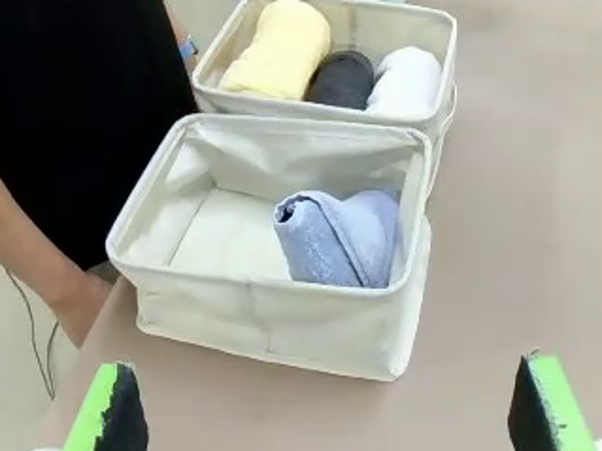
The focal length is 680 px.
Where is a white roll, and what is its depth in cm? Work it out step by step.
Location: (404, 82)
Edge pixels: (377, 77), (440, 93)
Span in the image = sqrt((440 - 377)^2 + (93 - 77)^2) = 65 px
Real span ≈ 8.0 cm
Distance from the camera = focal length * real span / span in the image = 680 * 8.0 / 65 = 83.7 cm
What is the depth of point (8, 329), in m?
1.736
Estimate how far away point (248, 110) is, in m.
0.736
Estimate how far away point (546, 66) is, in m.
0.975
